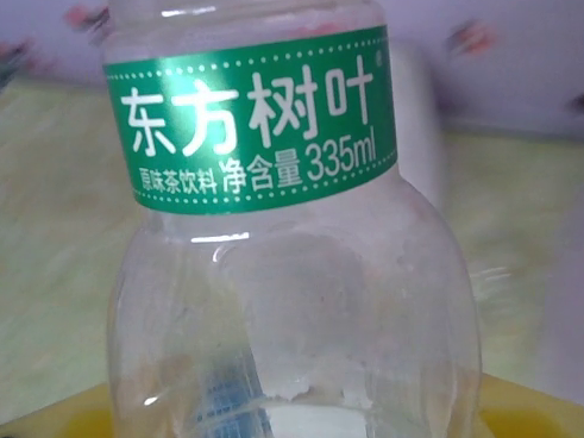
The distance from the camera to the spot at pixel (400, 92) is 17.5 inches.
Of the spot at pixel (577, 252) and the spot at pixel (2, 1), the camera is closer to the spot at pixel (577, 252).
The spot at pixel (24, 18) has a depth from the camera of 25.6 inches.
From the spot at pixel (400, 92) to the spot at pixel (24, 18) it is 21.7 inches.
